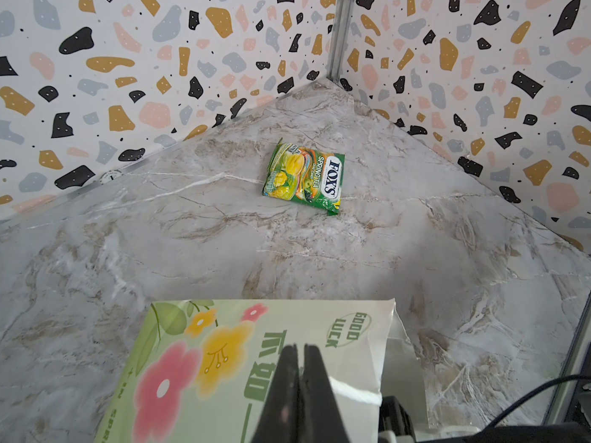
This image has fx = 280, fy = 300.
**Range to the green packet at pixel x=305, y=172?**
20.9 in

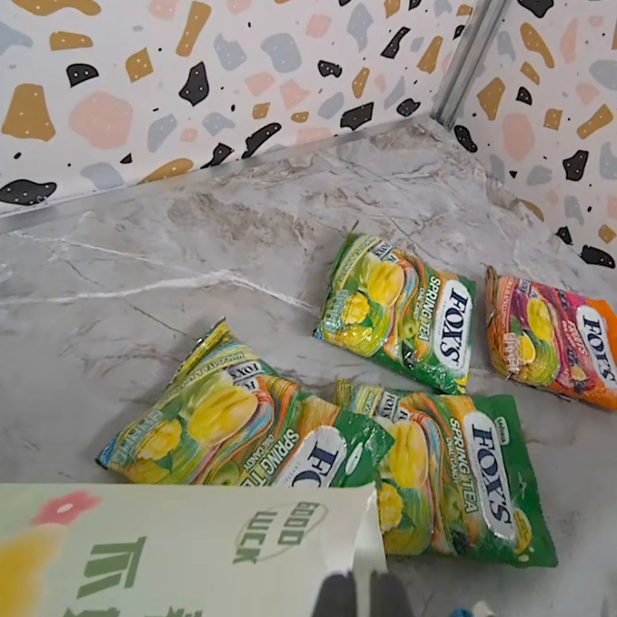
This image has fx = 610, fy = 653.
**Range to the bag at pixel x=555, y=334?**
23.4 in

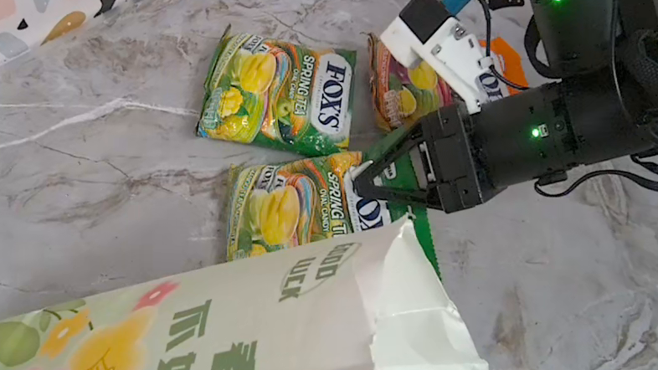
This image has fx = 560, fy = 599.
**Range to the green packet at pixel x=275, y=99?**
20.9 in

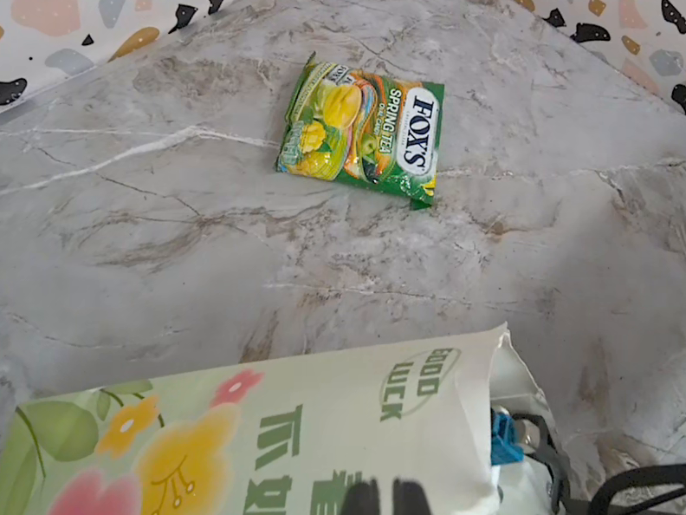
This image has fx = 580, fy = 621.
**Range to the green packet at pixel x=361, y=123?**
20.8 in

